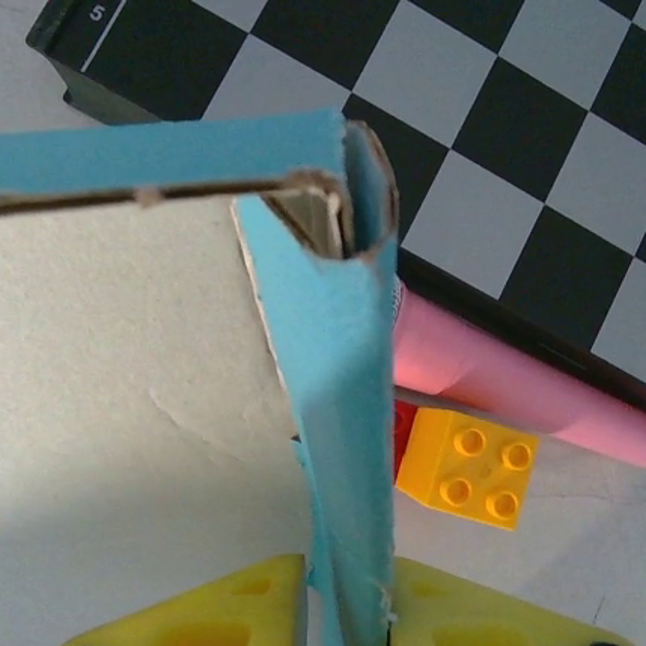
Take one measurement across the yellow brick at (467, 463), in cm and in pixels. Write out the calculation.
True span ≈ 3.1 cm
Edges: (453, 513), (480, 419)
Span in pixels = sqrt((480 - 453)^2 + (513 - 419)^2) = 98 px
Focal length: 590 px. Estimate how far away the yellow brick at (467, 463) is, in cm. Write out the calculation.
Distance = focal length * true span / span in pixels = 590 * 3.1 / 98 = 18.7 cm
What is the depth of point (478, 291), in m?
0.208
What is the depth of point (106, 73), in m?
0.193
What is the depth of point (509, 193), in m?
0.211
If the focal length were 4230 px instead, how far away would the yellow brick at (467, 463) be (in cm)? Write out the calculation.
Distance = focal length * true span / span in pixels = 4230 * 3.1 / 98 = 133.8 cm
